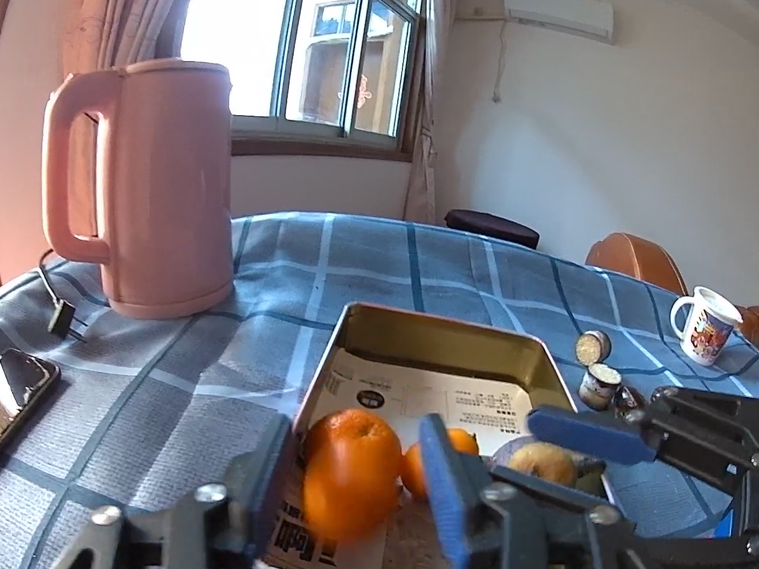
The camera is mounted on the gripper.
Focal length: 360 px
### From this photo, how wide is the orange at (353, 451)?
4.0 centimeters.

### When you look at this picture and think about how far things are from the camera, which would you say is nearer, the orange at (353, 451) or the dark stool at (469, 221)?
The orange.

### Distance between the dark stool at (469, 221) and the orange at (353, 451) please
210.7 centimeters.

